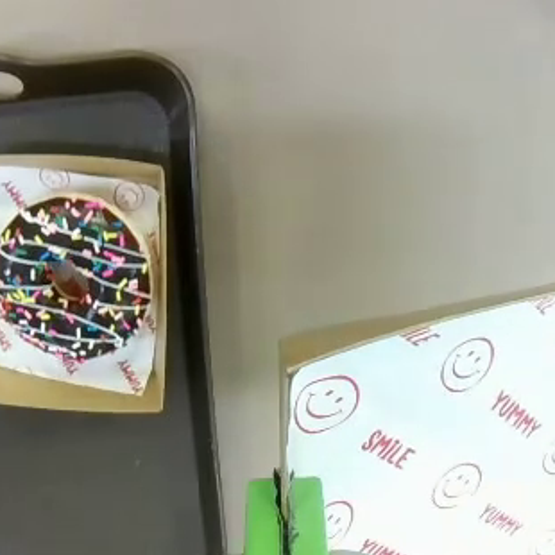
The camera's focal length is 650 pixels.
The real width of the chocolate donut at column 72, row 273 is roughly 9.2 cm.
